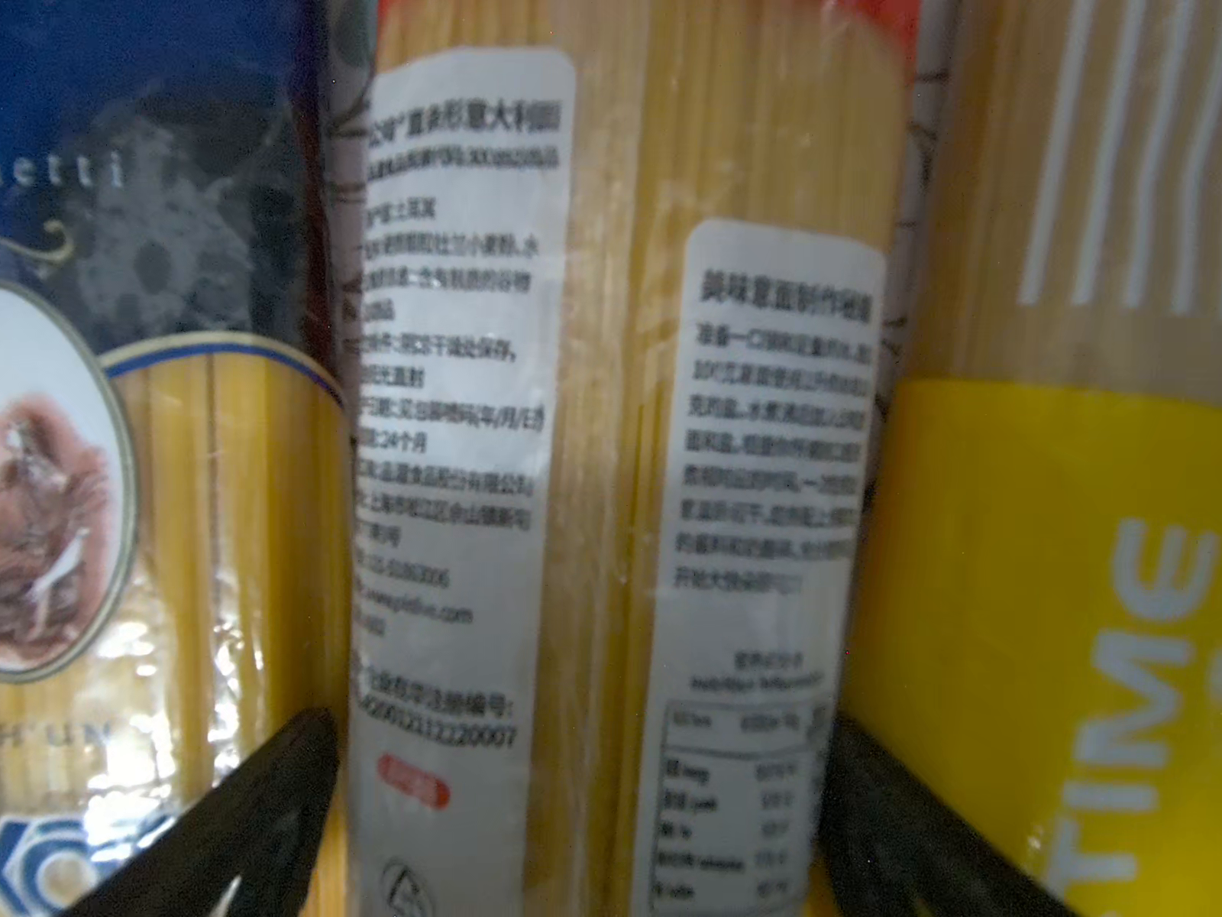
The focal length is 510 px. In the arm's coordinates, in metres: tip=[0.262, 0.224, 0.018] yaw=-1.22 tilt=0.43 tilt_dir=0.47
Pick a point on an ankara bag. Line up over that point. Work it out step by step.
Ankara bag: pixel (66, 476)
Going straight down, the gripper lands at: (567, 740)
Offset right in the picture: about -0.074 m
Offset up in the picture: about 0.047 m
Picture right, in the arm's axes = (cos(yaw), sin(yaw)) = (cos(-1.22), sin(-1.22)) = (0.344, -0.939)
Picture up, in the arm's axes = (-sin(yaw), cos(yaw)) = (0.939, 0.344)
Move = offset right * picture right + offset up * picture up = -0.074 * (0.344, -0.939) + 0.047 * (0.939, 0.344) = (0.019, 0.086) m
Target = tip + move = (0.262, 0.224) + (0.019, 0.086) = (0.281, 0.310) m
Distance to move = sqrt(0.019^2 + 0.086^2) = 0.088 m
Lined up before moving (within 0.02 m)? 0.088 >= 0.02, so no
